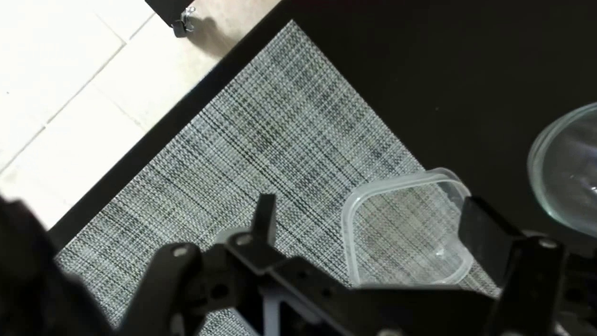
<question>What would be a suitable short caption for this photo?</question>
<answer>Gripper above a dark table</answer>
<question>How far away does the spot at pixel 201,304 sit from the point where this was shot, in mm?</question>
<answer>111 mm.</answer>
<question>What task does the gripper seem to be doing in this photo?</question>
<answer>It seems to be picking up or placing a clear container.</answer>
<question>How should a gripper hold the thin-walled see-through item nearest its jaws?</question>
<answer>Gently, without squeezing hard</answer>
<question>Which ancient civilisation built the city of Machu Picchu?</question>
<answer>The Inca</answer>
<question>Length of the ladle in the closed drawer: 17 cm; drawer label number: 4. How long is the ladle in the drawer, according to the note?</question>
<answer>17 cm</answer>
